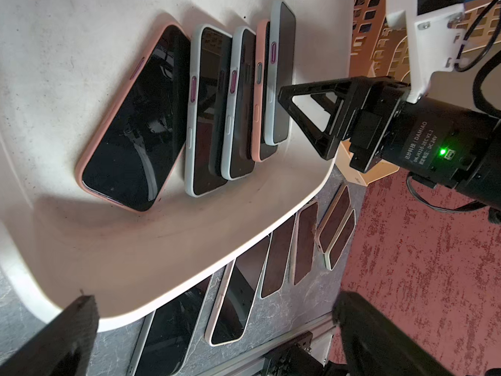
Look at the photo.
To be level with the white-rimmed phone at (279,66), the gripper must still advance 22.4cm.
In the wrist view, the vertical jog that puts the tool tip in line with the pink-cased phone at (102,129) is 2.3cm up.
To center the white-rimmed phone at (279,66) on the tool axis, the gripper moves 6.6cm to the right and 5.1cm up.
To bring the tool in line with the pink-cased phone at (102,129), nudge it left.
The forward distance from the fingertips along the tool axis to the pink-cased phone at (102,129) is 11.9cm.
